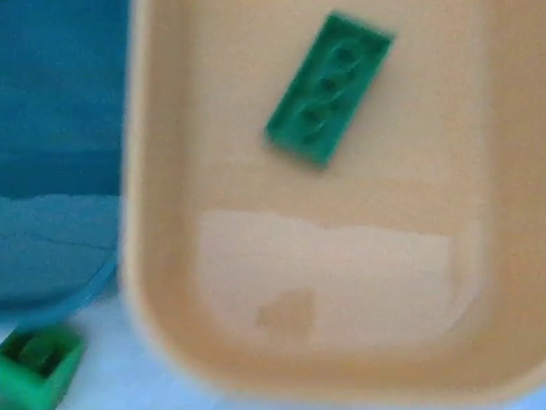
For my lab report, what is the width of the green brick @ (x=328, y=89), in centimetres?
3.1 centimetres
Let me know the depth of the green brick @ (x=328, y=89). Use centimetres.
23.7 centimetres
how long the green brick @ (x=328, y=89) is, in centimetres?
6.5 centimetres
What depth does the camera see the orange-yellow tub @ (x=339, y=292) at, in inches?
9.9 inches
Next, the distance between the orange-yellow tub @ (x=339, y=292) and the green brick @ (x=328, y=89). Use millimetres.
92 millimetres
